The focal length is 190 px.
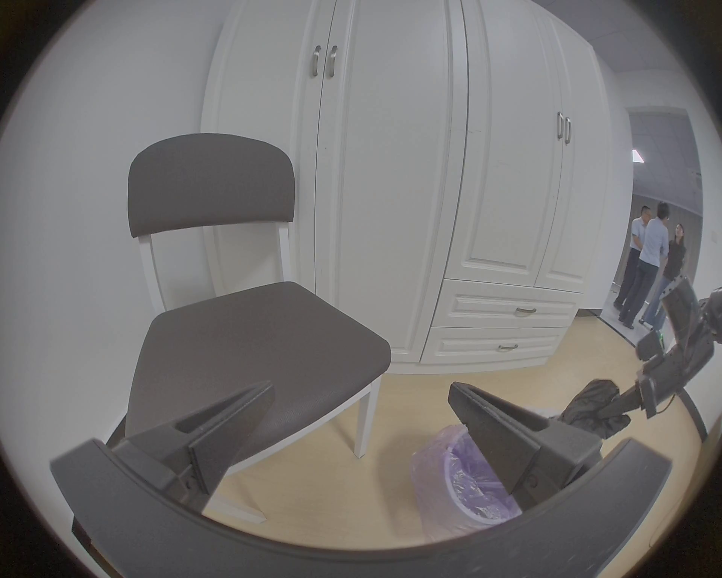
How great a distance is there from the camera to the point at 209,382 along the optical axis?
19.5cm

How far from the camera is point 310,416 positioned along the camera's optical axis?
0.632 feet

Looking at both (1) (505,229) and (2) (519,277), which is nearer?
(1) (505,229)

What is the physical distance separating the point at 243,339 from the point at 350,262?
14.53 inches

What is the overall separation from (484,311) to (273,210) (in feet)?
2.419

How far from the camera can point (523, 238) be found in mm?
517

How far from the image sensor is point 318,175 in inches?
18.54

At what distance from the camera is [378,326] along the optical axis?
665 millimetres

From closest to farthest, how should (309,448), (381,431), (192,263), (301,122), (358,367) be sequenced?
1. (358,367)
2. (301,122)
3. (309,448)
4. (381,431)
5. (192,263)

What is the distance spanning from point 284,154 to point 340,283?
39.3 centimetres

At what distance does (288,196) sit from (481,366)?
985 millimetres

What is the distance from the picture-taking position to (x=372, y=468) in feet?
1.418

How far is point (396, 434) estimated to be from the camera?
536 millimetres

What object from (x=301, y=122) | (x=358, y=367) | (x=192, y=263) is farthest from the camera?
(x=192, y=263)

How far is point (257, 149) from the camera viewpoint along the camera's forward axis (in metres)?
0.359

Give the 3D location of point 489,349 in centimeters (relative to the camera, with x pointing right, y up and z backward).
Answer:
(54.3, -24.9, -70.7)

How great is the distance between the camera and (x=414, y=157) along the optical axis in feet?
1.459

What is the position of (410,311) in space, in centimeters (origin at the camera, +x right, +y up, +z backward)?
(16.9, -7.4, -63.8)

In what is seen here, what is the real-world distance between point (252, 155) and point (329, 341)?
1.442ft

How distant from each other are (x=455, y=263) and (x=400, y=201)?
0.252 meters

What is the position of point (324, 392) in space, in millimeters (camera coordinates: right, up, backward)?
(-42, -123, -214)

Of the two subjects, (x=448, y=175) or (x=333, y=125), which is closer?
(x=333, y=125)

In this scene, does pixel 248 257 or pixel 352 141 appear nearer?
pixel 352 141
